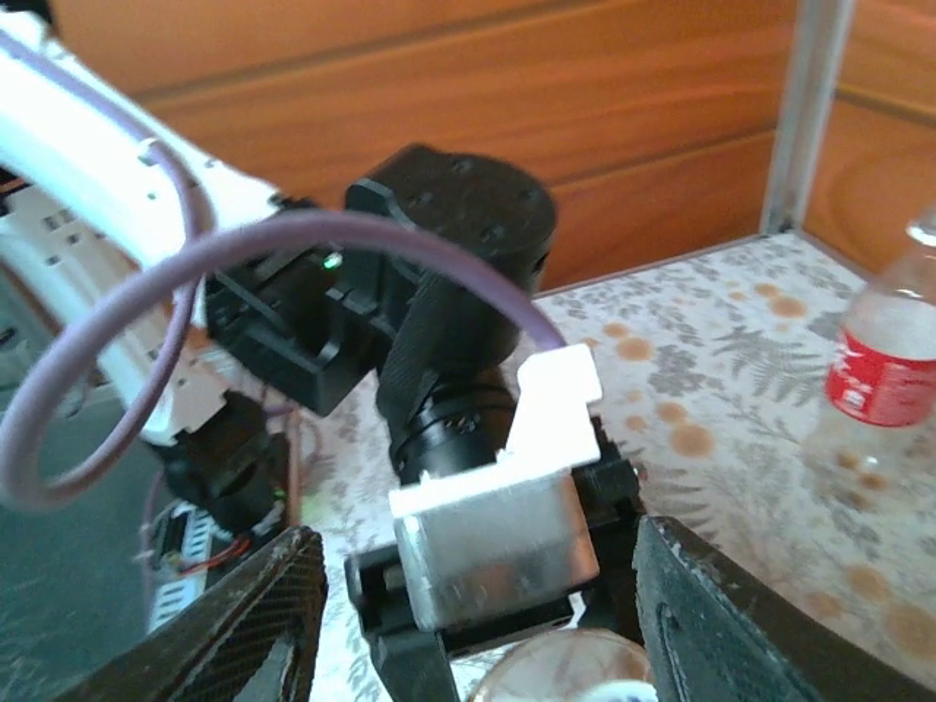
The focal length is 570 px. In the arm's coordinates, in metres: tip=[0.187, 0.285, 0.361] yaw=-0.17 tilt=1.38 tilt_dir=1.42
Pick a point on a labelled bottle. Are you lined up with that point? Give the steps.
Labelled bottle: pixel (885, 366)
Where the gripper would land if lowered vertically: (500, 635)
Gap right in the image ≈ 0.251 m
Gap up in the image ≈ 0.235 m
Image right, in the arm's axes = (cos(yaw), sin(yaw)) = (cos(-0.17), sin(-0.17)) = (0.986, -0.169)
Image up, in the arm's axes = (-sin(yaw), cos(yaw)) = (0.169, 0.986)
Move = gap right * image right + gap up * image up = 0.251 * (0.986, -0.169) + 0.235 * (0.169, 0.986) = (0.287, 0.189) m
Target = tip + move = (0.187, 0.285) + (0.287, 0.189) = (0.474, 0.474) m
Distance to move = sqrt(0.287^2 + 0.189^2) = 0.344 m
Lined up (within 0.02 m)? 0.344 >= 0.02, so no
